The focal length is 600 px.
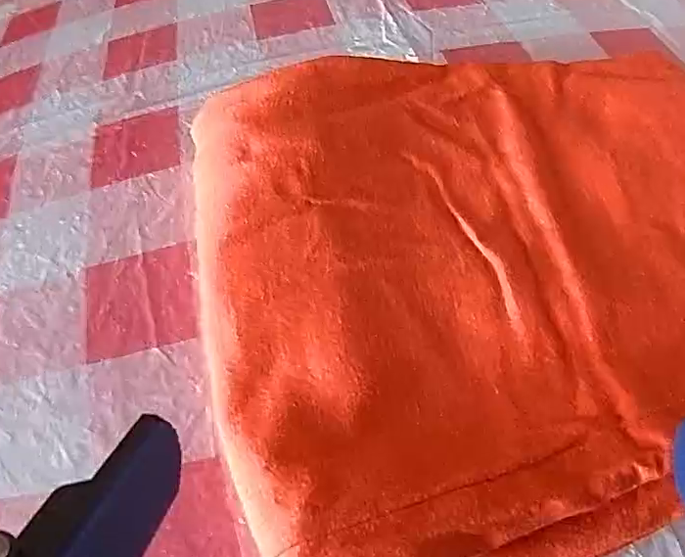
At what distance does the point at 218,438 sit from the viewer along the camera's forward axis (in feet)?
0.70

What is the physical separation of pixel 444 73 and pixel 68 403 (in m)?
0.23

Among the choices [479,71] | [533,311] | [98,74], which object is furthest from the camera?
[98,74]

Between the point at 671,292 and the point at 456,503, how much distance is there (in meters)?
0.12

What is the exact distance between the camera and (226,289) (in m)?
0.24

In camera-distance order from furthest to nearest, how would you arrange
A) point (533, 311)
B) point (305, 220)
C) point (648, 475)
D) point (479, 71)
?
point (479, 71)
point (305, 220)
point (533, 311)
point (648, 475)

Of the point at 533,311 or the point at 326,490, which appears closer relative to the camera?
the point at 326,490

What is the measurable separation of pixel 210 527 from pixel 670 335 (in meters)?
0.18

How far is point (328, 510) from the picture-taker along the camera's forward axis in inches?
7.34

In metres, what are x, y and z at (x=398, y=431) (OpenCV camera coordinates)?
(0.018, 0.052, 0.201)

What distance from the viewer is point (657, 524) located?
0.17 m

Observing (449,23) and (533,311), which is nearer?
(533,311)

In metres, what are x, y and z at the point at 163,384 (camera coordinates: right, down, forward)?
(-0.070, 0.041, 0.225)

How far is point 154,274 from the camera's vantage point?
25.7 centimetres

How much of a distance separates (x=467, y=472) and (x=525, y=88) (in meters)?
0.18

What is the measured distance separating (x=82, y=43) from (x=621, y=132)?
1.182 ft

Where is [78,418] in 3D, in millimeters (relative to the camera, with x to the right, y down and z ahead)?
(-105, 55, 218)

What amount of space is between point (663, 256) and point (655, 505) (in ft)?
0.35

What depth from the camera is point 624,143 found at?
0.839ft

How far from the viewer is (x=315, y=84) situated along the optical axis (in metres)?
0.29

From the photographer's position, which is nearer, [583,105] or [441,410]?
[441,410]

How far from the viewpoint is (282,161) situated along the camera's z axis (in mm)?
264

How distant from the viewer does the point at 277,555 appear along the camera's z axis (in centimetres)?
17.8
